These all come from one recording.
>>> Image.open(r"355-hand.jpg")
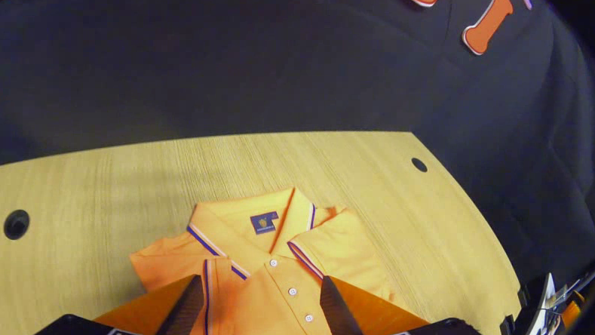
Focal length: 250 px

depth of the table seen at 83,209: 22.3 cm
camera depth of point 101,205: 23.9 cm
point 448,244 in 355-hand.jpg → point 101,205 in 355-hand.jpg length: 60.2 cm
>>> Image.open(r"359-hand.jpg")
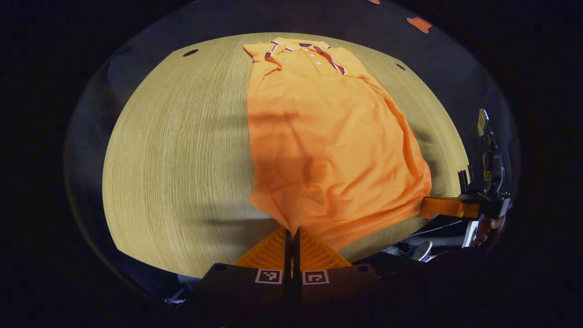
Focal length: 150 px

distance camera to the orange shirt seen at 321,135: 20.4 cm
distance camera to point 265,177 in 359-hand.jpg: 17.6 cm
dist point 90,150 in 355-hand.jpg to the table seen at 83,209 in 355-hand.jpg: 12.8 cm
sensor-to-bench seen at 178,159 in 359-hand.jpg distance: 16.9 cm
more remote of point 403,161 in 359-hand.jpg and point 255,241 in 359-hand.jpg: Point 403,161 in 359-hand.jpg
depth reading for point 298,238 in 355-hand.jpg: 29.7 cm
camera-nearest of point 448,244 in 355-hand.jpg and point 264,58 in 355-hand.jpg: Point 264,58 in 355-hand.jpg
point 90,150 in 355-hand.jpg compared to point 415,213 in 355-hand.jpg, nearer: Point 90,150 in 355-hand.jpg
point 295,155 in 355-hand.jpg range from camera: 43.9 cm
